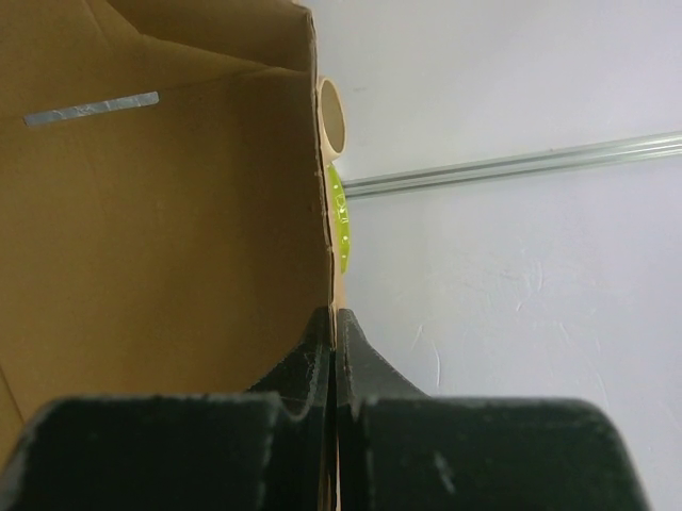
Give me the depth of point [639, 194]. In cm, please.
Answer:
Around 64.3 cm.
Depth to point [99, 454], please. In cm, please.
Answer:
Maybe 3.1 cm.
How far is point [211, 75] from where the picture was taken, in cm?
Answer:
17.4 cm from the camera.
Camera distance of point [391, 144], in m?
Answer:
It's 0.741 m away.
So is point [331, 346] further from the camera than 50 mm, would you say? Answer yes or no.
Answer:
yes
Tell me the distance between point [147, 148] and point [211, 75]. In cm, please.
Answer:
I'd say 4.9 cm.
